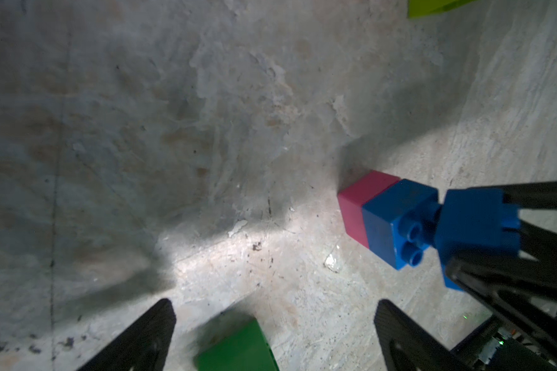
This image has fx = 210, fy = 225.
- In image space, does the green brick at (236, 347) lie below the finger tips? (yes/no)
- Yes
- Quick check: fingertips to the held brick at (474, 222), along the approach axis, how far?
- 1.7cm
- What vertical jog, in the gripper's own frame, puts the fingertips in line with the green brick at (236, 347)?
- 4.5cm down
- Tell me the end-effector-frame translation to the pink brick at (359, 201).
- 4.9cm right, 2.5cm up, 4.3cm forward
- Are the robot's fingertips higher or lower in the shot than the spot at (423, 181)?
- Lower
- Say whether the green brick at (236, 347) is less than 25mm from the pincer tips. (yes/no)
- No
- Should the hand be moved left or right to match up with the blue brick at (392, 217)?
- Right
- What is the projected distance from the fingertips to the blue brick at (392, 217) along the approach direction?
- 2.6cm
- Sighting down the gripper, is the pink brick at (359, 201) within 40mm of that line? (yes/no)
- No
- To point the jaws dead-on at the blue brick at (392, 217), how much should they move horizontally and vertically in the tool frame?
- 5.9cm right, 2.6cm up
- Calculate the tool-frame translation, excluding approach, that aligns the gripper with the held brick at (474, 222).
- 9.2cm right, 3.0cm up
